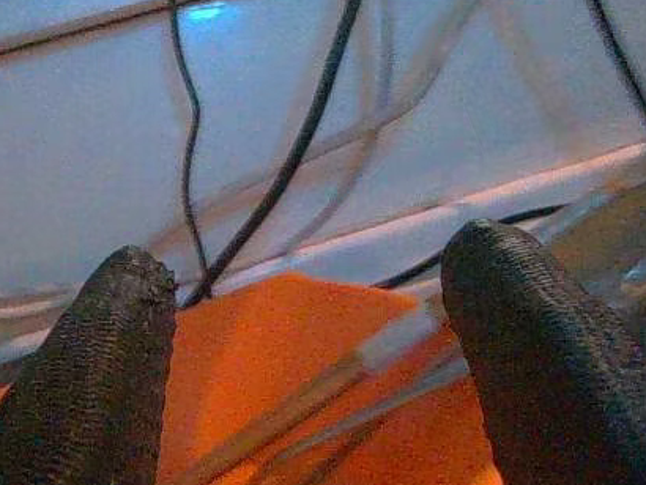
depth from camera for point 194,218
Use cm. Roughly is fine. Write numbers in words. thirty-seven centimetres
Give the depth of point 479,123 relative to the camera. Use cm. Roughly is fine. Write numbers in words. forty-one centimetres
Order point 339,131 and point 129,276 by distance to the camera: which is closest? point 129,276
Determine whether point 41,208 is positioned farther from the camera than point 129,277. yes
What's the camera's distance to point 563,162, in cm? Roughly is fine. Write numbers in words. forty-three centimetres
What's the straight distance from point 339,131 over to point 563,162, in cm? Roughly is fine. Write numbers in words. fifteen centimetres
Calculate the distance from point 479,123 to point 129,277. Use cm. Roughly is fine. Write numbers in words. thirty-five centimetres
